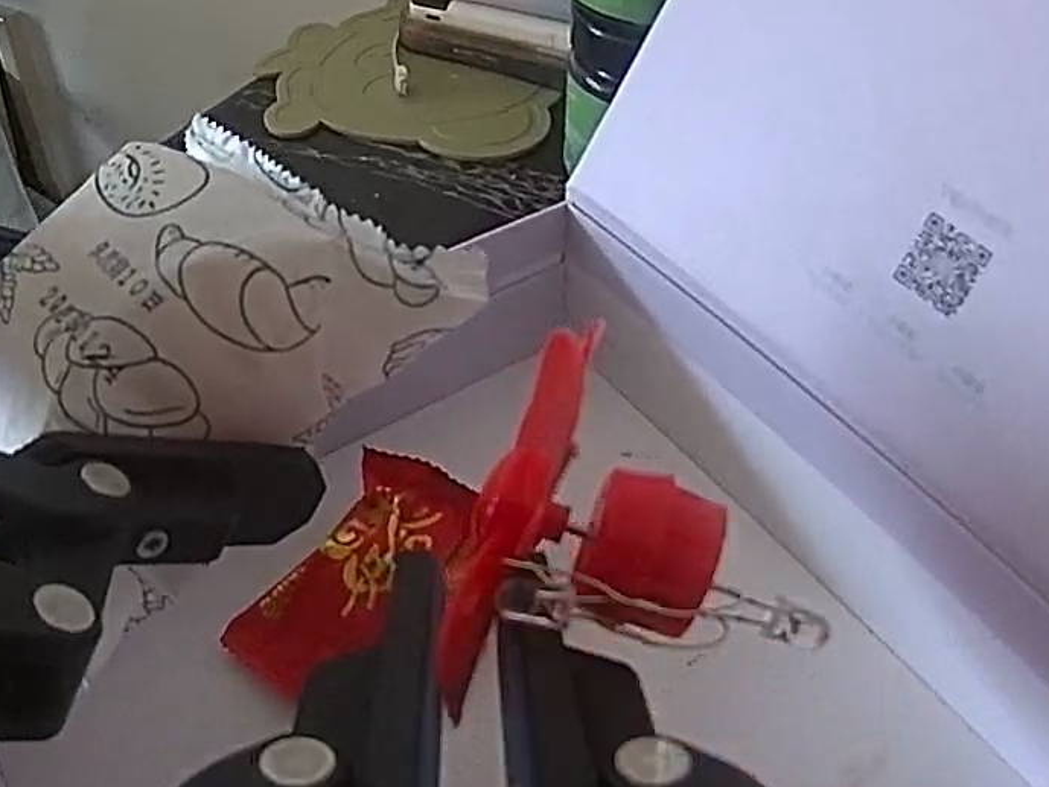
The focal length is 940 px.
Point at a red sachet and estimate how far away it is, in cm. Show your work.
Pixel: (323, 609)
Endpoints: (266, 682), (434, 468)
Span in the image = sqrt((434 - 266)**2 + (682 - 468)**2) = 272 px
Physical span ~ 7.1 cm
Distance = focal length * physical span / span in the image = 940 * 7.1 / 272 = 24.5 cm
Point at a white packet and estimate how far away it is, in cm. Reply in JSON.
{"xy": [188, 300], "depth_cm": 14.0}
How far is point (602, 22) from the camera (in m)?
0.321
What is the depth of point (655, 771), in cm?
7.6
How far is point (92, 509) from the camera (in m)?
0.109
